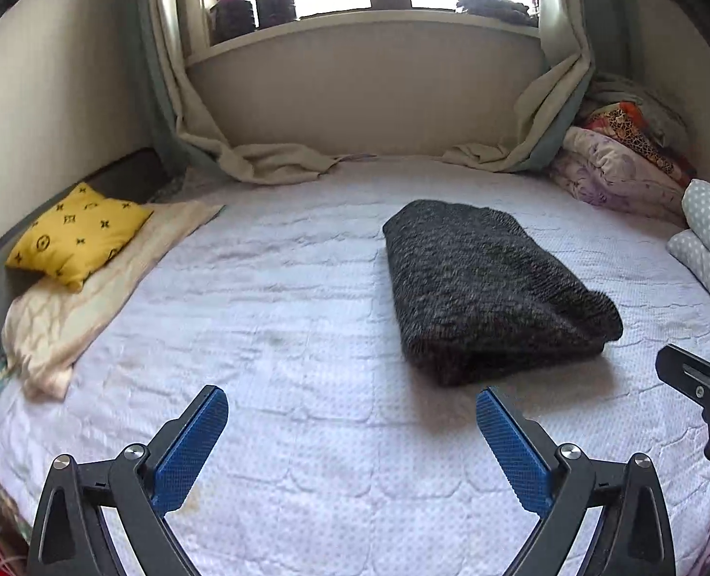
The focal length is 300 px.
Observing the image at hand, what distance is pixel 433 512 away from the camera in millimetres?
175

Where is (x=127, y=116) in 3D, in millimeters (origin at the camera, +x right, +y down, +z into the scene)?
(-808, -631, 710)

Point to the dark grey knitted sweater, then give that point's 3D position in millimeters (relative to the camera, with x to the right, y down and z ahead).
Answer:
[495,284], at (142, -5, 280)

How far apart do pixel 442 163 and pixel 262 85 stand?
25.46 inches

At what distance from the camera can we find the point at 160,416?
252 millimetres

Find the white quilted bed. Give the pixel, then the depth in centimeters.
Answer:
(310, 460), 22.4 centimeters

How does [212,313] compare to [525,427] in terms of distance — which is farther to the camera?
[212,313]

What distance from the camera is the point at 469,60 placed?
2.335 feet

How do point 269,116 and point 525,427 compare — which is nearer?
point 525,427

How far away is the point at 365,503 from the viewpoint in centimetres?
18.9

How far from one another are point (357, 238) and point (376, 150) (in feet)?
1.844

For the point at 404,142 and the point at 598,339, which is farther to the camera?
the point at 404,142

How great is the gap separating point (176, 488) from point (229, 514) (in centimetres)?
18.2

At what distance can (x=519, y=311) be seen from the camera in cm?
24.2

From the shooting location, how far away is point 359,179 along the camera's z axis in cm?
77.7

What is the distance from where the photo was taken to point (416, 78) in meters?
0.776

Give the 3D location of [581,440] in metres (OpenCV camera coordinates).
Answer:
(0.208, 0.135, 0.188)

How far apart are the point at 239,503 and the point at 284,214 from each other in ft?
1.873

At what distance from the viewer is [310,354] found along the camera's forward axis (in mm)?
324
